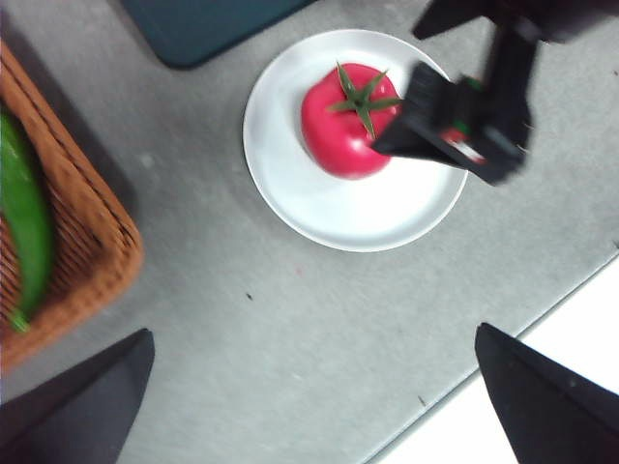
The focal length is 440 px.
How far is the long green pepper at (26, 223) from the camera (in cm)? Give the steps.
True size ≈ 13.3 cm
Opposite edges: (18, 121), (34, 310)
Size in the image = √((34 − 18)² + (310 − 121)²) = 190 px
Distance from the camera = focal length × true size / size in the image = 440 × 13.3 / 190 = 30.8 cm
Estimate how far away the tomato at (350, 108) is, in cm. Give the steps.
True size ≈ 8.5 cm
Opposite edges: (338, 176), (358, 63)
Size in the image = √((358 − 338)² + (176 − 63)²) = 115 px
Distance from the camera = focal length × true size / size in the image = 440 × 8.5 / 115 = 32.5 cm
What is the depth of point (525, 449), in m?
0.098
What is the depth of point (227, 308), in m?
0.342
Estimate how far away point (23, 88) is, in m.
0.288
